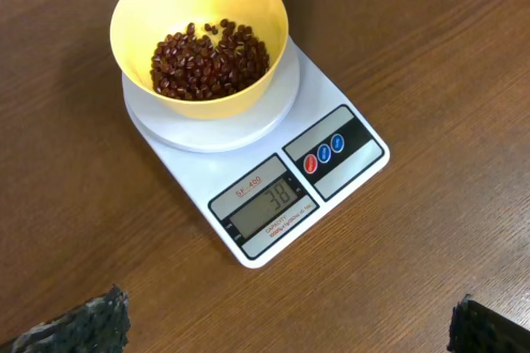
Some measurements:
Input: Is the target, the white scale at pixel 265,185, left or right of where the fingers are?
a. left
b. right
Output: a
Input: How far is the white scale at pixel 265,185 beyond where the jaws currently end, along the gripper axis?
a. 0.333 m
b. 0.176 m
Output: b
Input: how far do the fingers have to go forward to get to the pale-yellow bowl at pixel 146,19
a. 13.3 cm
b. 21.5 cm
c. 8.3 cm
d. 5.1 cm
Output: b
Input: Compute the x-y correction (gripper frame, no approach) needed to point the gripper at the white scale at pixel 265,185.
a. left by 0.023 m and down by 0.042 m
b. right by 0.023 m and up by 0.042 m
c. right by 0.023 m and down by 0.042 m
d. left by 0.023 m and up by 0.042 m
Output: a
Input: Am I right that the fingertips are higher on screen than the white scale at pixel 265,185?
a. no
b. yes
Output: a
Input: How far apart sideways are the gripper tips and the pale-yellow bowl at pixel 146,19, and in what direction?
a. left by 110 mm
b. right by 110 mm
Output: a
